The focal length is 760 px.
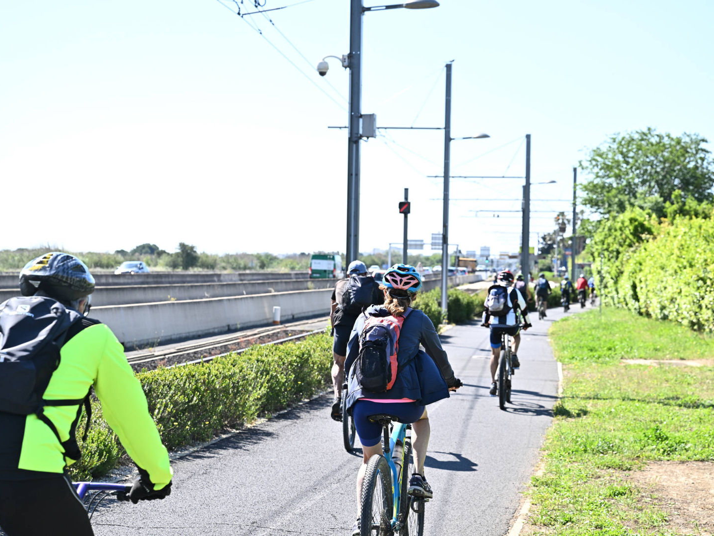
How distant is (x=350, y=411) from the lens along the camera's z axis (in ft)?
14.1

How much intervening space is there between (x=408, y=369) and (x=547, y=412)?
21.6 feet

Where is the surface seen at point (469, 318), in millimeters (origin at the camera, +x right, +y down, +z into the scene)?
(4492, 2034, 30255)

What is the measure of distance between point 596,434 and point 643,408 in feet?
6.61

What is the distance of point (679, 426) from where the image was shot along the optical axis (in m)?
8.65

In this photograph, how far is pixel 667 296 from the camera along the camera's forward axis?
868 inches

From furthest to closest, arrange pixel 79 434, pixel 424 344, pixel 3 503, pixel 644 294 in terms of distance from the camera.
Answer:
pixel 644 294 > pixel 79 434 > pixel 424 344 > pixel 3 503

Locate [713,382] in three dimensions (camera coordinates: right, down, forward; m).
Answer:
(5.56, 1.79, 11.83)

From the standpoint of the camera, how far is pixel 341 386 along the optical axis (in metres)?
8.15

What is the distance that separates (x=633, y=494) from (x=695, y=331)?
1496 cm

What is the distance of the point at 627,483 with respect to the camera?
645 cm

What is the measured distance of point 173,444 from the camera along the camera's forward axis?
7135mm

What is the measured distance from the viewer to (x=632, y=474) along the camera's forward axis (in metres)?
6.76

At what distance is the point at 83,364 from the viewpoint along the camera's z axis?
2382 mm

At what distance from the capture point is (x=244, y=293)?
35.2 m

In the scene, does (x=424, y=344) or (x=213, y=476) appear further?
(x=213, y=476)

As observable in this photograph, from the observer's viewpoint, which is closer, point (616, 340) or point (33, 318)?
point (33, 318)

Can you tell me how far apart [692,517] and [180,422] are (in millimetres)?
4524

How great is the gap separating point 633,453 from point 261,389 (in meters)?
4.18

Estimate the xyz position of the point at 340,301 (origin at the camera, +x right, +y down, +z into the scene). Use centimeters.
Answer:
(-17, 36, 790)

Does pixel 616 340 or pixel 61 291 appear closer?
pixel 61 291

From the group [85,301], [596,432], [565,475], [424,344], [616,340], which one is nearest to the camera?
[85,301]

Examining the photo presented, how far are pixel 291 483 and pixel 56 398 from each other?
4.22 m
